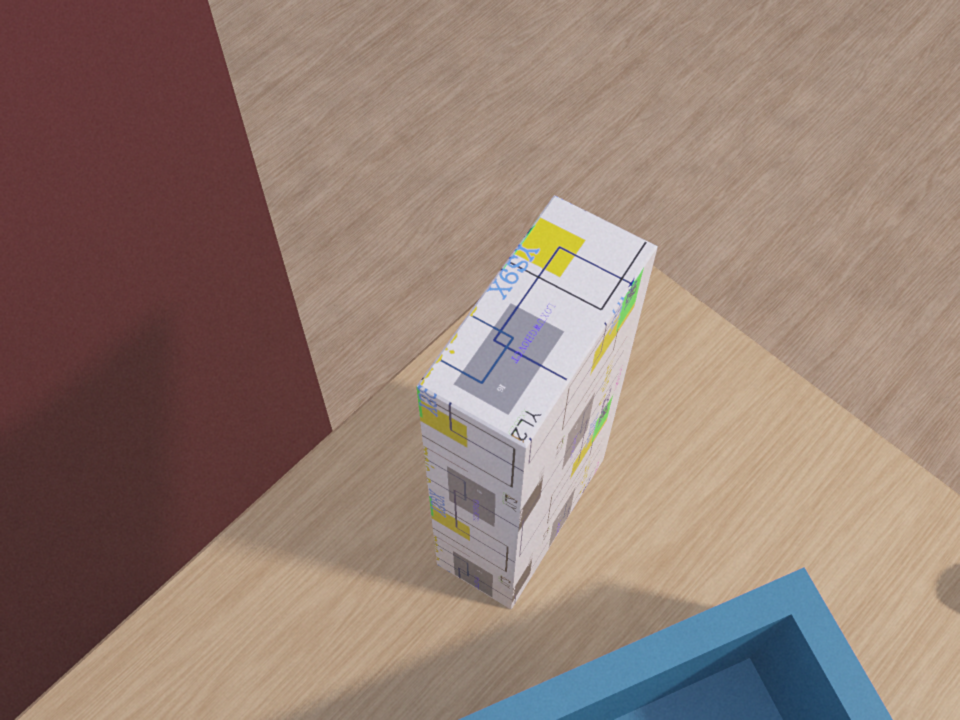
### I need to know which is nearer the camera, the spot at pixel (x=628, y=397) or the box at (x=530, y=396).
the box at (x=530, y=396)

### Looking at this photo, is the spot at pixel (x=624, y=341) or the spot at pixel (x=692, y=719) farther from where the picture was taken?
the spot at pixel (x=692, y=719)

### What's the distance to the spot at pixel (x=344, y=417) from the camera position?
150.6cm

